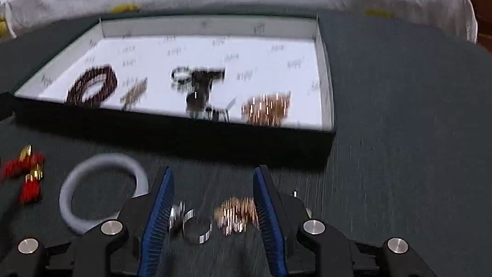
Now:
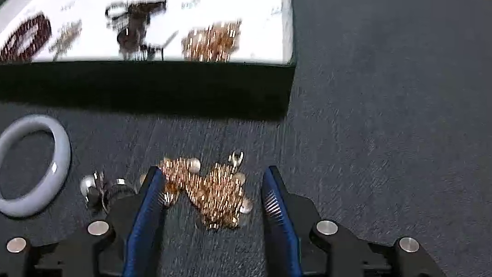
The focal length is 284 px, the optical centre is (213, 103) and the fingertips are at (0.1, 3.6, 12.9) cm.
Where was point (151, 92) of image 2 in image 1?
[221, 146]
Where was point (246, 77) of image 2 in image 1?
[299, 138]
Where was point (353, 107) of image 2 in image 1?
[381, 167]
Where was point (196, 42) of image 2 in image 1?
[257, 110]
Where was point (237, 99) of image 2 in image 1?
[289, 155]
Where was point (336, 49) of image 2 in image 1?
[365, 118]
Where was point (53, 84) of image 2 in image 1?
[123, 129]
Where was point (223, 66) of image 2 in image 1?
[277, 130]
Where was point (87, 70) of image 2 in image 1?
[157, 122]
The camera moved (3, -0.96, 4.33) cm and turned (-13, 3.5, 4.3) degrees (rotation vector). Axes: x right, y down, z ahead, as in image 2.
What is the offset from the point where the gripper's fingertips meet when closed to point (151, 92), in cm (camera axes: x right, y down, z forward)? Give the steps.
In image 1: (221, 146)
Lens distortion: small
Corrected for the turn = (221, 146) rotated by (13, -3.5, -4.3) degrees = (204, 81)
Parallax in x = 204 − 151 = 53 px
Pixels from centre = 204 − 213 = -9 px
Depth = (focal length × move right − pixels from centre × move ahead) ÷ parallax = (284 × 3 − (-9) × 4.33) ÷ 53 = (852 − (-38.97)) ÷ 53 = 890.97 ÷ 53 = 16.8 cm
Right of the camera = (x − centre x) × depth ÷ focal length = (151 − 213) × 16.8 ÷ 284 = -3.7 cm
Down from the camera = (y − centre y) × depth ÷ focal length = (92 − 103) × 16.8 ÷ 284 = -0.7 cm
From the fingertips = (right, down, depth) − fingertips = (-3.7, -0.7, 16.8) − (0.1, 3.6, 12.9) = (-3.8, -4.3, 3.9) cm
Would closing now pinch that exact spot? no
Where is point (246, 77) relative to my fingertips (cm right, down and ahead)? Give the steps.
In image 1: (299, 138)
Lens distortion: too large to triangulate
Depth ≈ 13.9 cm
Right of the camera = (x − centre x) × depth ÷ focal length = (246 − 213) × 13.9 ÷ 284 = 1.6 cm
Down from the camera = (y − centre y) × depth ÷ focal length = (77 − 103) × 13.9 ÷ 284 = -1.3 cm
From the fingertips = (right, down, depth) − fingertips = (1.6, -1.3, 13.9) − (0.1, 3.6, 12.9) = (1.5, -4.9, 1.0) cm
Would closing now pinch that exact spot? no
